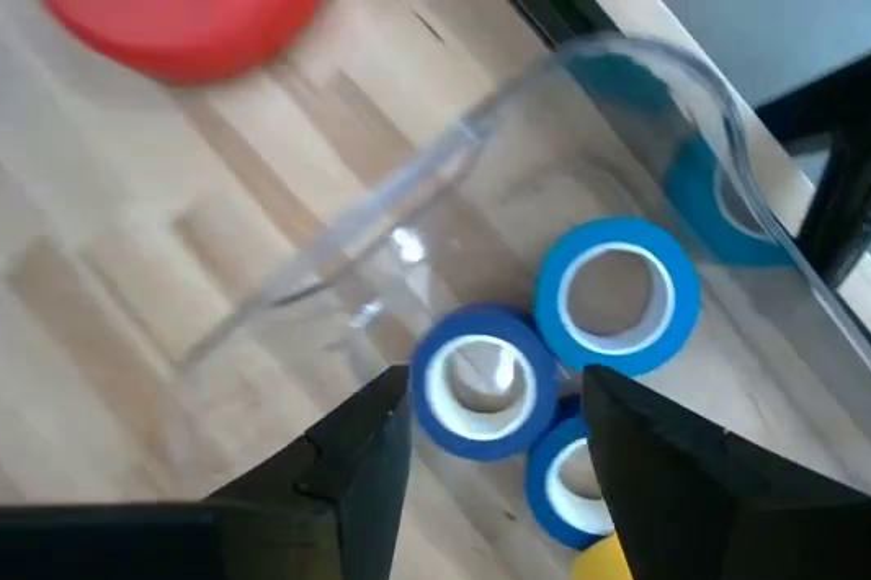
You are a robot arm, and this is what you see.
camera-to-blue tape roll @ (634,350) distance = 200 mm
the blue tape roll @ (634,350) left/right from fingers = 58 mm to the right
